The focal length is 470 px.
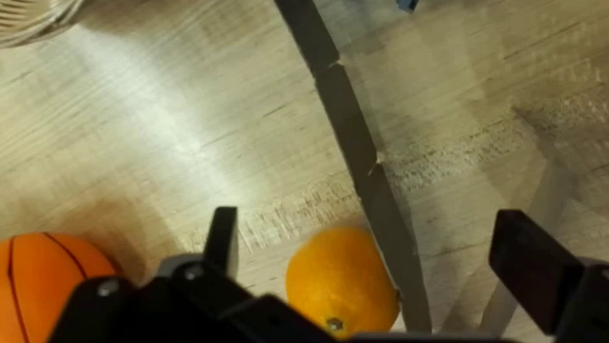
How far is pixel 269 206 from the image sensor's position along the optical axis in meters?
0.255

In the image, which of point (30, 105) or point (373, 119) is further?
point (30, 105)

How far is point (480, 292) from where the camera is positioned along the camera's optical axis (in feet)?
0.801

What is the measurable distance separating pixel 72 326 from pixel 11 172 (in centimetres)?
24.4

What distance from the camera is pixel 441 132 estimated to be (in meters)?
0.224

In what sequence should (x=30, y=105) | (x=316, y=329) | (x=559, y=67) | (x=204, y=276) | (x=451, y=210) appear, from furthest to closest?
(x=30, y=105) > (x=451, y=210) > (x=559, y=67) > (x=204, y=276) > (x=316, y=329)

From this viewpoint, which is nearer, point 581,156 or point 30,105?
point 581,156

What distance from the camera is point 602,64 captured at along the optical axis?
0.202 m

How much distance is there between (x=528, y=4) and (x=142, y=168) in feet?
0.690

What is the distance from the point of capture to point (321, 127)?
9.27 inches

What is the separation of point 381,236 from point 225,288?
0.370 feet

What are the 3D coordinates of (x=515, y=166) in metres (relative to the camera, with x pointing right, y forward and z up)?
(0.097, 0.222, 0.002)

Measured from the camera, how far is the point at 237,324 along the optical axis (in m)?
0.087

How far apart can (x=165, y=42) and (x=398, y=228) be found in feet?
0.499

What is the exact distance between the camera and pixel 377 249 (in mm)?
213

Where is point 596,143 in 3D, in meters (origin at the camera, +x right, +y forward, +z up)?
(0.128, 0.212, 0.012)

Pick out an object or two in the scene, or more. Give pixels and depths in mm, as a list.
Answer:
- dish (1,1): 215 mm
- orange (342,279): 200 mm
- cardboard strip (353,123): 211 mm

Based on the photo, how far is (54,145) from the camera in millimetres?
275
